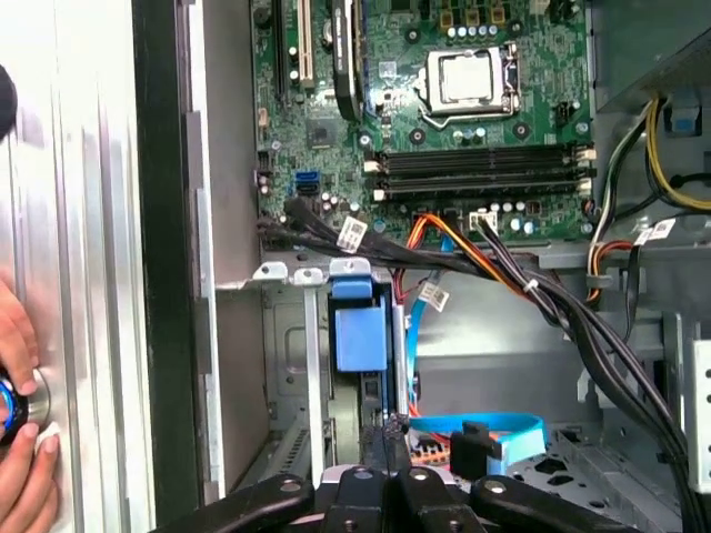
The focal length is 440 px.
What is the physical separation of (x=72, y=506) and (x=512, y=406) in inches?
14.53

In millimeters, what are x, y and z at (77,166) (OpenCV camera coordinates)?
(-230, -87, 359)

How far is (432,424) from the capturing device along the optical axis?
0.752 feet

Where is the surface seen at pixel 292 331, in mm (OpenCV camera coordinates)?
(-49, 47, 344)

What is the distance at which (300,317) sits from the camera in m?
0.34

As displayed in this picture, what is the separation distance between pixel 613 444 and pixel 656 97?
0.24 m

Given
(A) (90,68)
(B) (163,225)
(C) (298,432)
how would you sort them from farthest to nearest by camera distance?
(A) (90,68)
(C) (298,432)
(B) (163,225)

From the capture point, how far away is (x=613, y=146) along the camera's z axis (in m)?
0.32

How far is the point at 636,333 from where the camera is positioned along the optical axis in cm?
32.0

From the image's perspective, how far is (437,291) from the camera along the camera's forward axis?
11.35 inches

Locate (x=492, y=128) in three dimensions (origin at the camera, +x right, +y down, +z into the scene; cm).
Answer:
(10.0, -10.5, 31.9)

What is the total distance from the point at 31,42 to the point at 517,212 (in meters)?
0.41

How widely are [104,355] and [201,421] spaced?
0.23 meters

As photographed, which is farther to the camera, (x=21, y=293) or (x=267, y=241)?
(x=21, y=293)

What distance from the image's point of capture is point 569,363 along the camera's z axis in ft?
1.10

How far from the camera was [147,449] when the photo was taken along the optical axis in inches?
14.09

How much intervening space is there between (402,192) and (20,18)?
13.85 inches

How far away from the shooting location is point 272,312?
0.34 meters

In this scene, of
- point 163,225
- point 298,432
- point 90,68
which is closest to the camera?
point 163,225

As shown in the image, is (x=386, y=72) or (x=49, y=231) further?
(x=49, y=231)

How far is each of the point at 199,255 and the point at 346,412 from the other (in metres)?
0.09

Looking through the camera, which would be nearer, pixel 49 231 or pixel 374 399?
pixel 374 399

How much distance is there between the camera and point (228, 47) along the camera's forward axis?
11.00 inches
